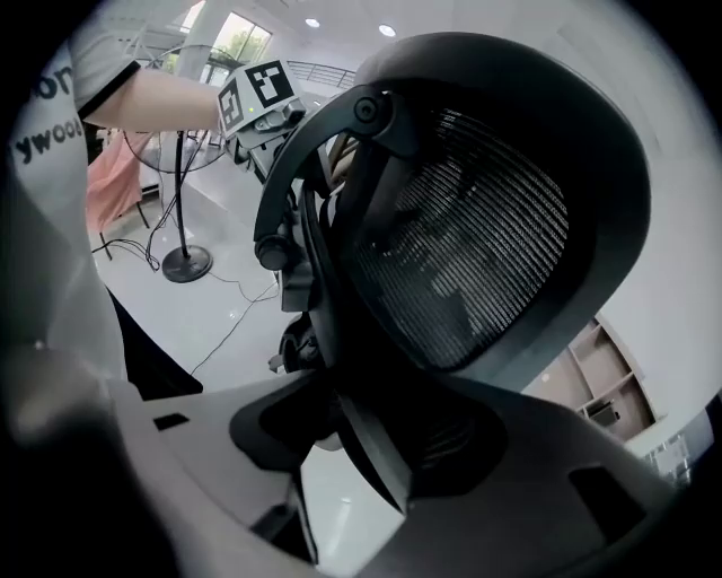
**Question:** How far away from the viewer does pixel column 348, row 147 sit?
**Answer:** 230.1 cm.

